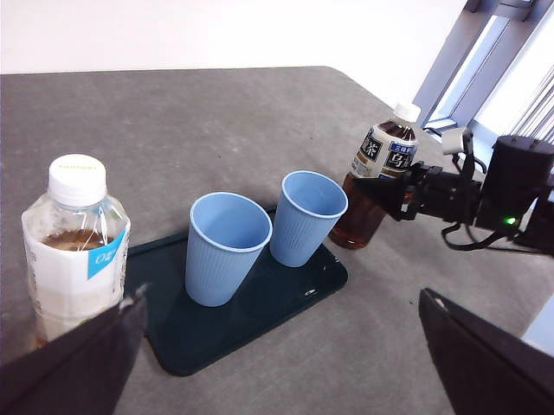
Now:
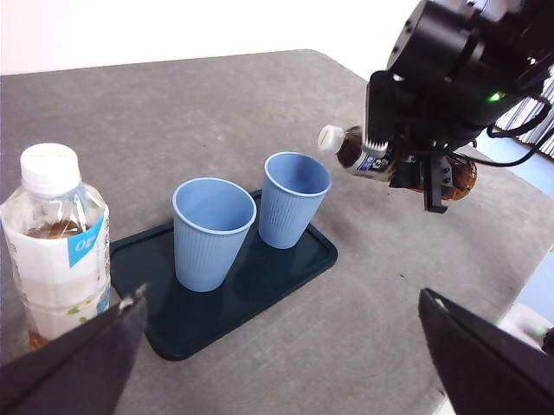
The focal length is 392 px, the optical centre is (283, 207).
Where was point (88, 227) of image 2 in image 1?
[110, 241]
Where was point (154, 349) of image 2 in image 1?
[160, 363]
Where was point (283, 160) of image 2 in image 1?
[300, 179]
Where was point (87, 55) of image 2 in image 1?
[110, 59]
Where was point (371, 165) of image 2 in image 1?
moved
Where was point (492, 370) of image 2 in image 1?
on the gripper
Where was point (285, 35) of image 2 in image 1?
[304, 51]
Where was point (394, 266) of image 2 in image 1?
[403, 292]
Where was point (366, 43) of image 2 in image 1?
[383, 64]
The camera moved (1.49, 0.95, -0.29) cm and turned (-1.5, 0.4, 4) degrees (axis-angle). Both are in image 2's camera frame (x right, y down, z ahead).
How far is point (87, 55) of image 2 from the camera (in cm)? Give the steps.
Same point in image 1: (110, 59)
Lens distortion: small
Without the rotation = (110, 59) rotated by (1.5, -0.4, -4) degrees = (95, 59)
Parallax in x = 95 − 87 = 8 px, too small to triangulate
Estimated depth ≈ 73.0 cm
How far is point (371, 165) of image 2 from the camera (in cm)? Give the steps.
Same point in image 1: it moved, so can't triangulate
Estimated depth ≈ 41.3 cm
